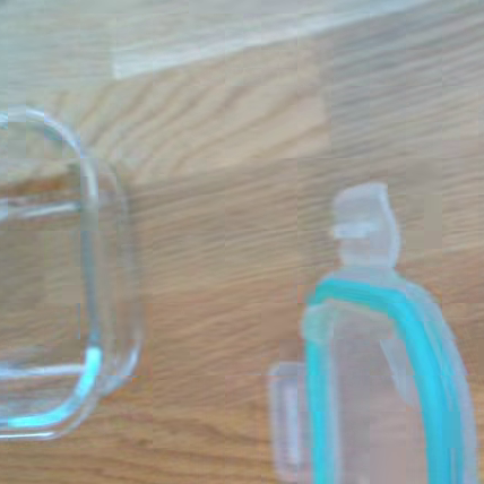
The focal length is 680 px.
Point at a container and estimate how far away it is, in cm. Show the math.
Location: (40, 325)
Edges: (38, 112), (38, 438)
Size in the image = 438 - 112 = 326 px
Real size ≈ 14.7 cm
Depth = focal length * real size / size in the image = 680 * 14.7 / 326 = 30.7 cm
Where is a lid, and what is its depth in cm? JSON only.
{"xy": [377, 409], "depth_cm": 27.7}
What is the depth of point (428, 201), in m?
0.279
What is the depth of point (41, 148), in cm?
33.5
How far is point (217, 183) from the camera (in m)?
0.307
